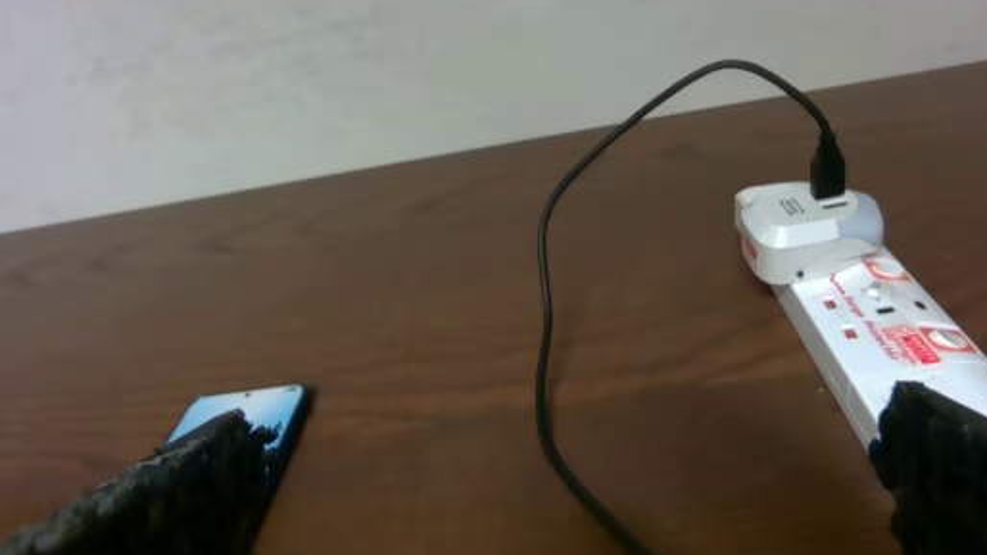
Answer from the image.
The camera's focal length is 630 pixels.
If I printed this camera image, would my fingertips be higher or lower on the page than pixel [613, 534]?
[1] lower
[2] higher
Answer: 2
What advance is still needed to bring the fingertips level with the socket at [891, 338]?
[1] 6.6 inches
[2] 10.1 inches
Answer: 1
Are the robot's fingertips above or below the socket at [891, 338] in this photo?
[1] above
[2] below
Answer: 2
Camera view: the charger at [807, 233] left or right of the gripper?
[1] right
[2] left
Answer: 1
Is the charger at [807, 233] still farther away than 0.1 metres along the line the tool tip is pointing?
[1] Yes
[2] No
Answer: 1
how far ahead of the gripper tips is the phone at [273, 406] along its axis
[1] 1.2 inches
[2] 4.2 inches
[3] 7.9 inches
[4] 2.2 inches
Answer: 3
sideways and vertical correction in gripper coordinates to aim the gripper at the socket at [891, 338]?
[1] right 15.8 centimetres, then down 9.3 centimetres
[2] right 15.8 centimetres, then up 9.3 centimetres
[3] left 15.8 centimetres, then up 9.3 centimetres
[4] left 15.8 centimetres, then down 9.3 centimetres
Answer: 1
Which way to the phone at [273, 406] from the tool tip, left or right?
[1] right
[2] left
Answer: 2
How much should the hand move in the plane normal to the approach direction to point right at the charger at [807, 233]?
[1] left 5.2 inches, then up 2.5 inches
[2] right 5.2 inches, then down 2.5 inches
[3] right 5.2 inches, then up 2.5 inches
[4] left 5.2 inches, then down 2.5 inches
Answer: 2
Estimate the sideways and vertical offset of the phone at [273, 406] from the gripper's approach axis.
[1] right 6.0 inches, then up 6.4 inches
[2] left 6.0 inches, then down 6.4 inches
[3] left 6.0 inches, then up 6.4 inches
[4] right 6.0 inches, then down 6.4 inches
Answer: 2
